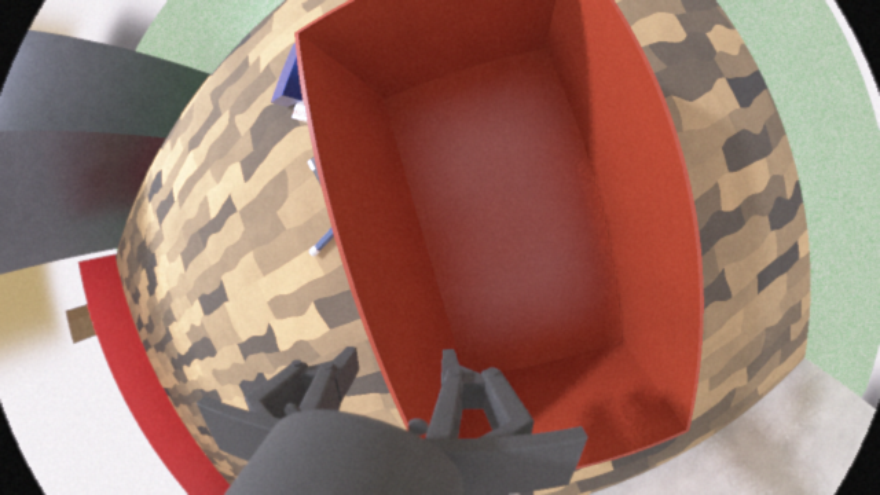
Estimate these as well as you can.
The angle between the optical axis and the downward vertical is 15°.
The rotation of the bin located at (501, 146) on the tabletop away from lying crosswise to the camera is 73°.
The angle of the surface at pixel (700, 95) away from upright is 90°.
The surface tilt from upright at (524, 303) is 90°.
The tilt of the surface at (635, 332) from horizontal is 90°.
